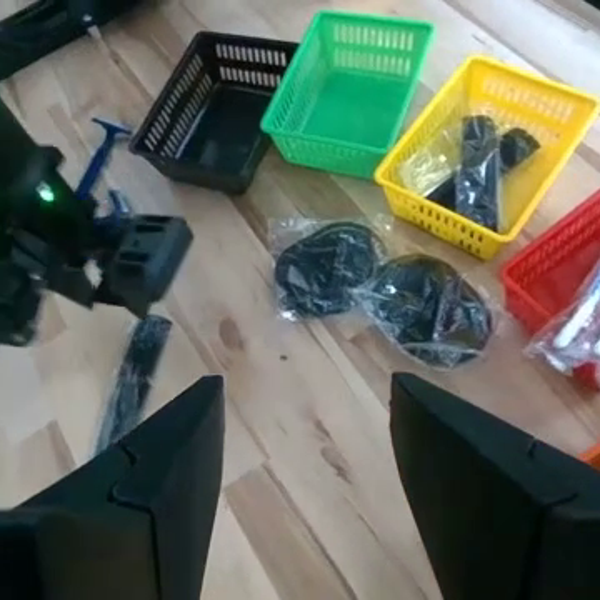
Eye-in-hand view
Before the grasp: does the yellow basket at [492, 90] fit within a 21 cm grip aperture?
Yes
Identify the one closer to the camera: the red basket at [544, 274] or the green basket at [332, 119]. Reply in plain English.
Pretty sure it's the red basket.
